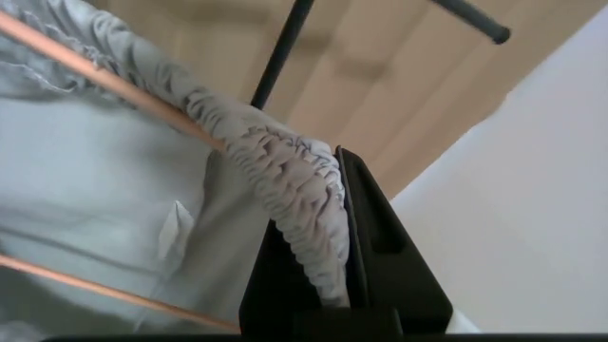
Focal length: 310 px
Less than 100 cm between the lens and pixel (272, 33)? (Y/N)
Y
